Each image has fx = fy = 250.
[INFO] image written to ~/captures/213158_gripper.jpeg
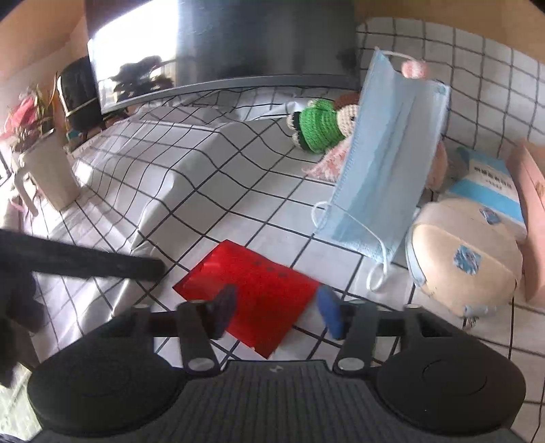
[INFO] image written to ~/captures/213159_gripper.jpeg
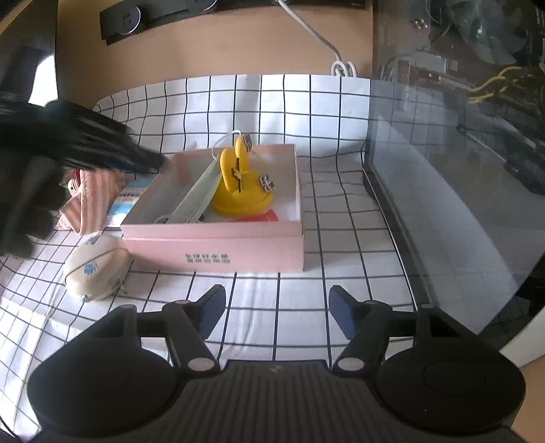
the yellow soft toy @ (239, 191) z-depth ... 0.325 m
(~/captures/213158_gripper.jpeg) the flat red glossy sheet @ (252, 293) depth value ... 0.203 m
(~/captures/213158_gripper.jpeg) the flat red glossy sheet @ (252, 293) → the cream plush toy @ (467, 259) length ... 0.167 m
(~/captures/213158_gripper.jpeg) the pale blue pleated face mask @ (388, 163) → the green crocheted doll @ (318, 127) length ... 0.135 m
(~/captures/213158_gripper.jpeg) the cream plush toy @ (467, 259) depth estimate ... 0.144 m
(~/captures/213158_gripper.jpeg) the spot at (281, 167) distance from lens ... 0.330 m
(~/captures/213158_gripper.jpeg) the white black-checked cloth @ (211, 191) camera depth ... 0.297 m
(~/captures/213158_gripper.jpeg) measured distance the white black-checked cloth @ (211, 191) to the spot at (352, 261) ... 0.178 m
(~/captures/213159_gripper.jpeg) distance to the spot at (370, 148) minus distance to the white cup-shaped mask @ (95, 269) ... 0.153 m
